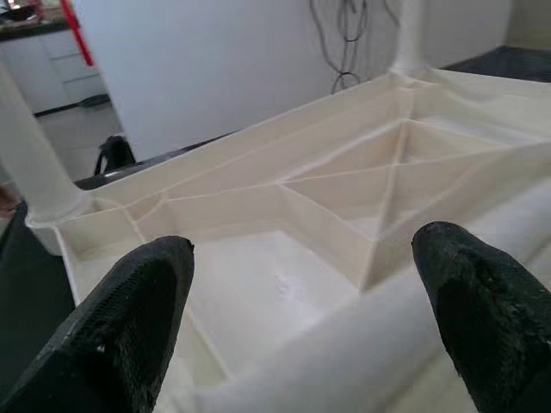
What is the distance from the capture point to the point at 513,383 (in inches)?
2.42

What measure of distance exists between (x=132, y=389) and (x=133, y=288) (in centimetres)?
1.8

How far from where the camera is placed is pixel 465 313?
7.5 centimetres

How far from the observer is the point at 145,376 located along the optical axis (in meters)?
0.070

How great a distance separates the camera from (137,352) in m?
0.067

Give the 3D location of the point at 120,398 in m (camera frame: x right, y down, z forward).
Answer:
(-0.027, 0.036, 0.062)

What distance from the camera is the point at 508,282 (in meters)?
0.067

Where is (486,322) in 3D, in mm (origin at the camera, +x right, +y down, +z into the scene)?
(42, 24, 68)

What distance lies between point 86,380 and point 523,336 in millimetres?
74

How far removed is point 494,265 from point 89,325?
78mm

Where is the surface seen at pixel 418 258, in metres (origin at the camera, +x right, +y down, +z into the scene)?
(0.042, 0.017, 0.101)

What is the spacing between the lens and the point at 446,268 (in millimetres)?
82

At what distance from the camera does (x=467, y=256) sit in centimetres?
7.7

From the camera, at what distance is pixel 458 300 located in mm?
77

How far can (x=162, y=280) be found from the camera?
0.259 feet

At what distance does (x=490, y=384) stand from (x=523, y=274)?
2.3cm
